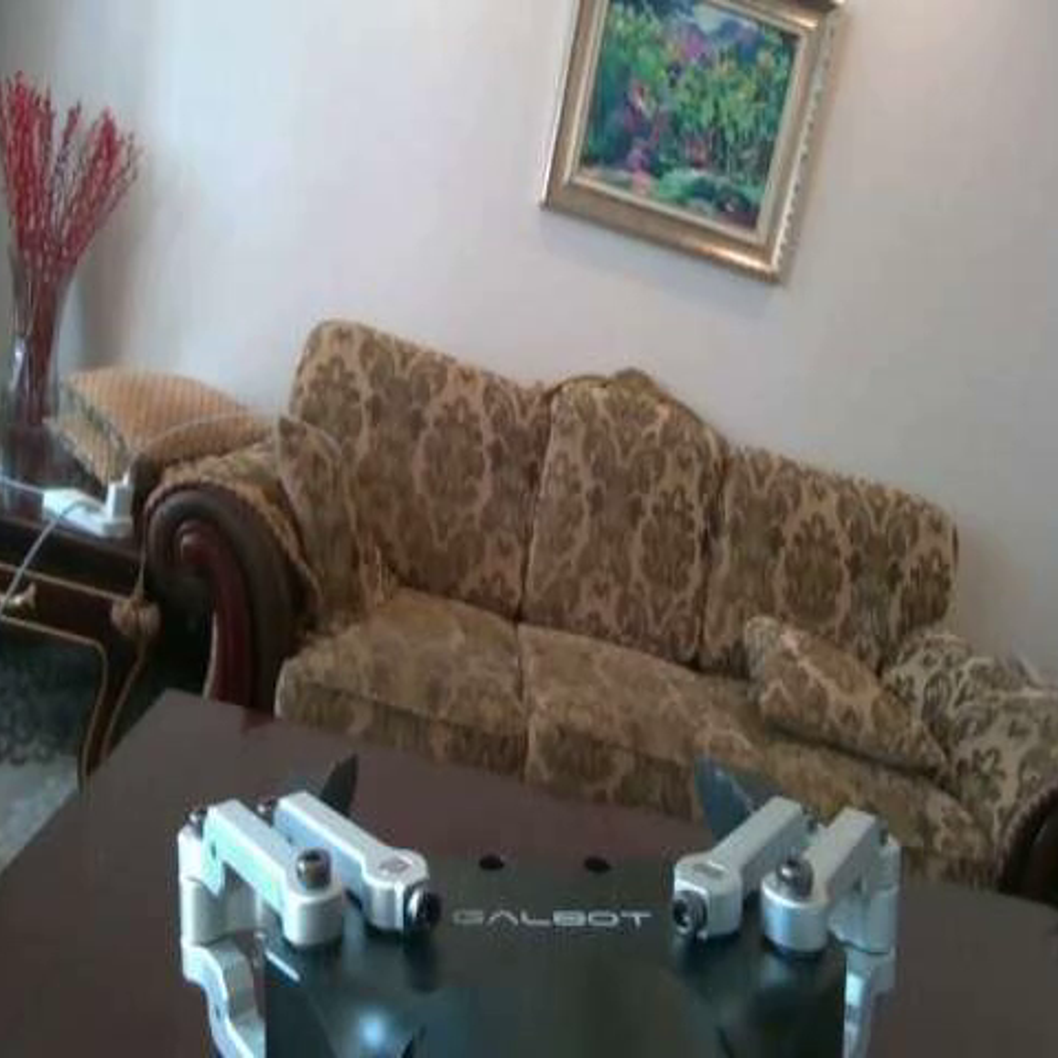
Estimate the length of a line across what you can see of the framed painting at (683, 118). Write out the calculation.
Real span ≈ 79.2 cm
Edges: (562, 97), (811, 142)
Apparent span = √((811 - 562)² + (142 - 97)²) = 253 px
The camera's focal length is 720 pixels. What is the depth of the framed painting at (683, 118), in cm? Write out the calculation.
Depth = focal length · real span / apparent span = 720 · 79.2 / 253 = 225.4 cm
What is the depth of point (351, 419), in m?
2.037
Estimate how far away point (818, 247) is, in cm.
231.3
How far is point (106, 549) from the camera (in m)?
1.553
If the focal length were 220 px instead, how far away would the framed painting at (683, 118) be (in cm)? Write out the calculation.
Depth = focal length · real span / apparent span = 220 · 79.2 / 253 = 68.9 cm
